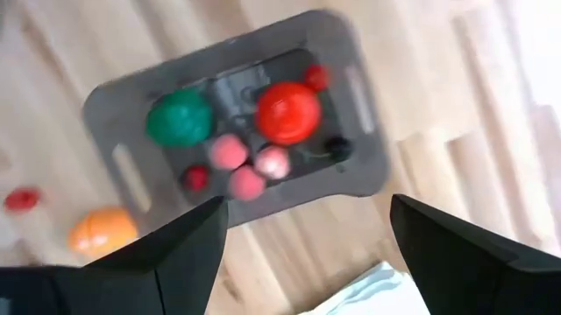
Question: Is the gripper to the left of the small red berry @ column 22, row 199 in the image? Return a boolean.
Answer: False

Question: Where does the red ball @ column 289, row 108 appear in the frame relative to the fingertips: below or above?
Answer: Above

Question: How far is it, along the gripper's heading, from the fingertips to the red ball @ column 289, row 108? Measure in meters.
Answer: 0.137 m

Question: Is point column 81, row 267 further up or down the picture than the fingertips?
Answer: Down

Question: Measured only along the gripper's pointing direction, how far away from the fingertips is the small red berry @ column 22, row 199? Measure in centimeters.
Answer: 14.4 cm

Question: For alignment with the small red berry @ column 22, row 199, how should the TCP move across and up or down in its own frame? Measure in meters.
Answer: Left 0.265 m and down 0.077 m

